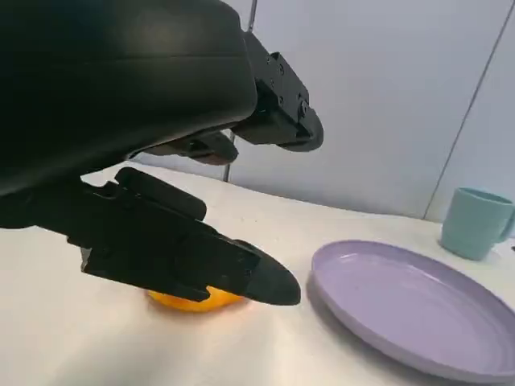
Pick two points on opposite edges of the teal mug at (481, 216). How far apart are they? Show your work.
Physical size ≈ 11.0 cm
Edge pixels: (466, 258), (490, 193)
Size in pixels = √((490 - 466)² + (258 - 193)²) = 69 px
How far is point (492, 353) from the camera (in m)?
0.271
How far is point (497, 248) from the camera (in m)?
0.544
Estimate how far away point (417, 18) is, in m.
0.468
